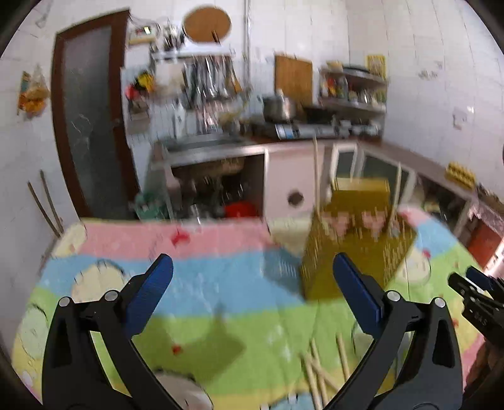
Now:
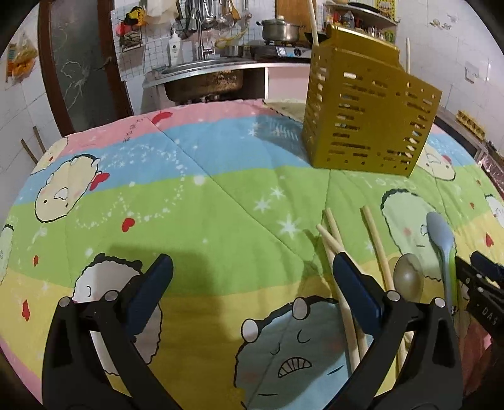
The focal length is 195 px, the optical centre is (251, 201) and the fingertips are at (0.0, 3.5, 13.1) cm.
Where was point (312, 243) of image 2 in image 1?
[300, 362]
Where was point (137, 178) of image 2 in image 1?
[175, 313]
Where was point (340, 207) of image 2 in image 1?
[321, 338]
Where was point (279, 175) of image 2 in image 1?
[281, 316]
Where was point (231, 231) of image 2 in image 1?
[251, 357]
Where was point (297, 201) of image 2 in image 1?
[292, 336]
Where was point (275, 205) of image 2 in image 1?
[278, 339]
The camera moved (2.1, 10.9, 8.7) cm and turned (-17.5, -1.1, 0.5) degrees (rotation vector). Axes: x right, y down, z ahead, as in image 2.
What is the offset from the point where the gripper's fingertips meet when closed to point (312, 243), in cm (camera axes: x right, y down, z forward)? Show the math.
Match in image 1: (300, 362)
Lens distortion: too large to triangulate
Estimated depth ~ 14.0 cm
Right of the camera ~ 4.6 cm
Down from the camera ~ 3.2 cm
Offset = (right, down, depth) - fingertips = (4.6, 3.2, 14.0) - (0.0, 3.5, 13.1) = (4.6, -0.3, 0.9) cm
Would closing now pinch that exact spot? maybe
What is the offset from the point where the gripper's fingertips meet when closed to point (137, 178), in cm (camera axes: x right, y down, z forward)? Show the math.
Match in image 1: (175, 313)
Lens distortion: too large to triangulate
Estimated depth ~ 18.9 cm
Right of the camera ~ -12.7 cm
Down from the camera ~ -2.5 cm
Offset = (right, down, depth) - fingertips = (-12.7, -2.5, 18.9) - (0.0, 3.5, 13.1) = (-12.7, -6.0, 5.8) cm
Would closing now pinch that exact spot? no
